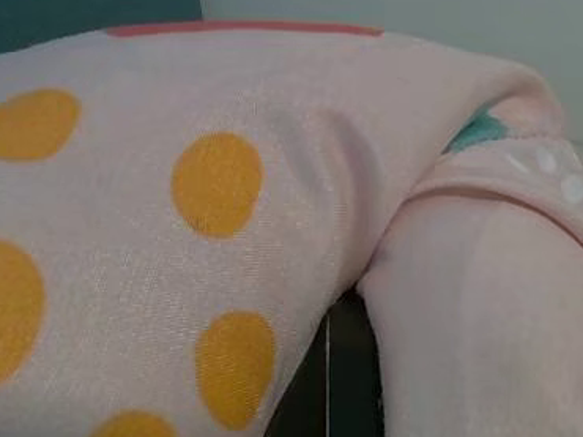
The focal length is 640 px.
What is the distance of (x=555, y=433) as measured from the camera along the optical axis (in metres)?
0.07

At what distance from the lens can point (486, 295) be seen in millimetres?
79

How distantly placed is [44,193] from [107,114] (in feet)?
0.04

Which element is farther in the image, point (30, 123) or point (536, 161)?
point (536, 161)

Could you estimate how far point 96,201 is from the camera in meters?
0.07

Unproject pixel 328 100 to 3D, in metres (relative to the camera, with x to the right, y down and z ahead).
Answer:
(0.005, -0.017, 0.091)

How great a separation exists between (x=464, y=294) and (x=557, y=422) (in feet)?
0.06

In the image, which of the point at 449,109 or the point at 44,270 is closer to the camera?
the point at 44,270

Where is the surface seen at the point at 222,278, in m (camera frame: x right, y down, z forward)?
(-0.007, 0.006, 0.070)

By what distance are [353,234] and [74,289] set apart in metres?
0.04

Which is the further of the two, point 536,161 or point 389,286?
point 536,161

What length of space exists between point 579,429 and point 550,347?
10 mm

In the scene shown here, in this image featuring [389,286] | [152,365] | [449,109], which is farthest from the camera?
[449,109]

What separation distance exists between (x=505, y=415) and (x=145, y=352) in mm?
38

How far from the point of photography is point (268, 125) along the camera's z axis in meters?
0.08

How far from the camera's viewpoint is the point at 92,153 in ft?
0.24

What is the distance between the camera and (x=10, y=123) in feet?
0.25

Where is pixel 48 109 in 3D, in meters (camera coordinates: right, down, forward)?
(-0.029, -0.013, 0.077)

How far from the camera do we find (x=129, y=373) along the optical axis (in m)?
0.06

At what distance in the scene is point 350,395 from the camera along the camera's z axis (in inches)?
2.83

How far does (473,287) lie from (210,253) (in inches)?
1.33

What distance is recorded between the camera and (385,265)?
3.49 inches

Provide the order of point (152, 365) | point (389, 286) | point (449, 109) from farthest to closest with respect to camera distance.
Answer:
point (449, 109) → point (389, 286) → point (152, 365)
